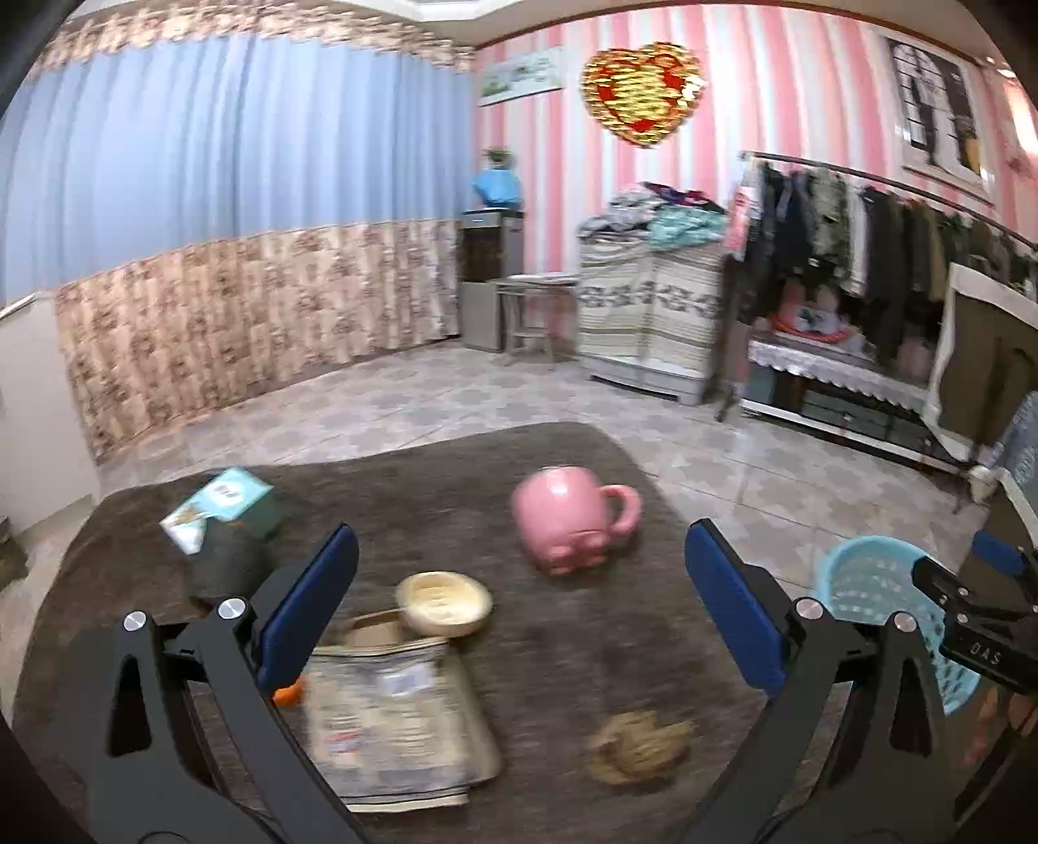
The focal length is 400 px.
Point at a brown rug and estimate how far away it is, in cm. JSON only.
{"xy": [617, 637], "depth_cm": 25.0}
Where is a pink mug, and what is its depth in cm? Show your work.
Location: (560, 508)
Opposite edges: (535, 473), (606, 547)
Apparent span = sqrt((606 - 535)^2 + (547 - 473)^2) = 103 px
True span ≈ 8.4 cm
Depth = focal length * true span / apparent span = 400 * 8.4 / 103 = 32.6 cm
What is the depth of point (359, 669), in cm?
20.7
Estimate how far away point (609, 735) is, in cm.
18.0
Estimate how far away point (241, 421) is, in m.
1.739
